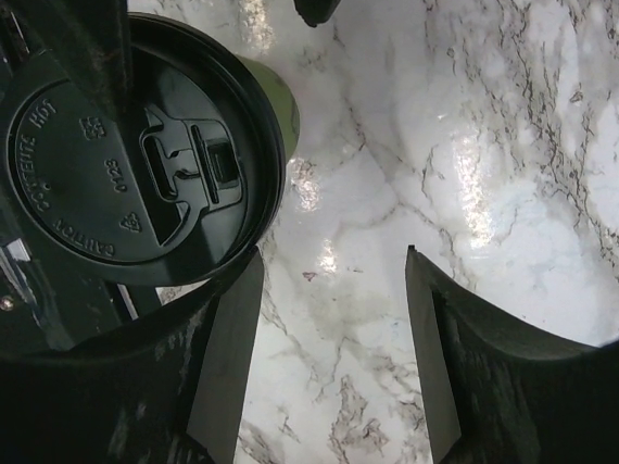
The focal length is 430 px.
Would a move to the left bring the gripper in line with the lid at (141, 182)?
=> Yep.
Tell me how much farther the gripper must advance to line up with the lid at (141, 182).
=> 0.7 cm.
